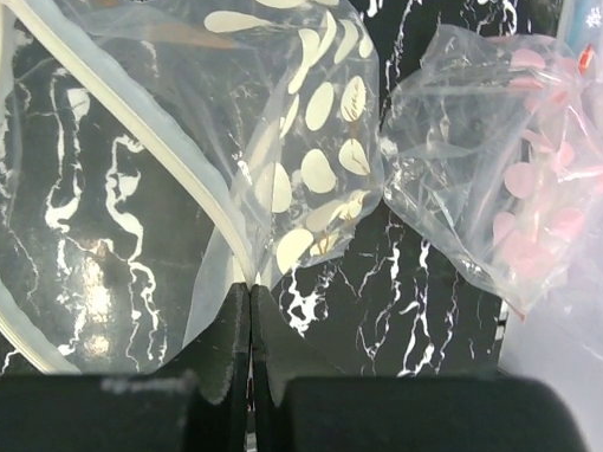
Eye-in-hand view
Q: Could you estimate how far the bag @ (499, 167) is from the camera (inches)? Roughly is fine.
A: 13 in.
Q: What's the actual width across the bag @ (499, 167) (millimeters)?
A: 185 mm.
